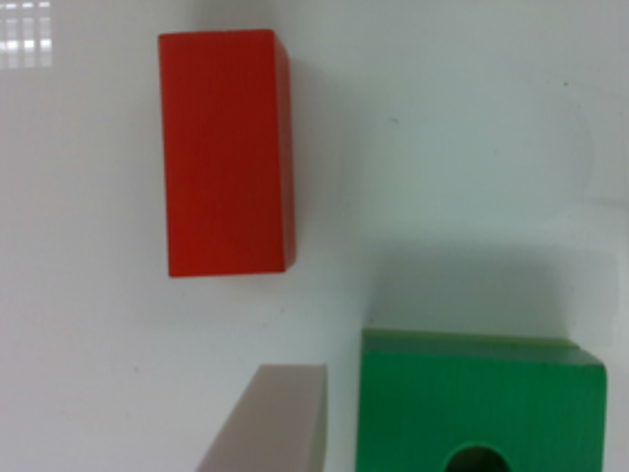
If a loop walks image rows from top to bottom, which of the green block near x=520, y=403 or the red block near x=225, y=79 does it hit last? the green block
To grab the red block near x=225, y=79 from the side while staying clear of the green block near x=520, y=403, approach from its left or right side, camera's view? left
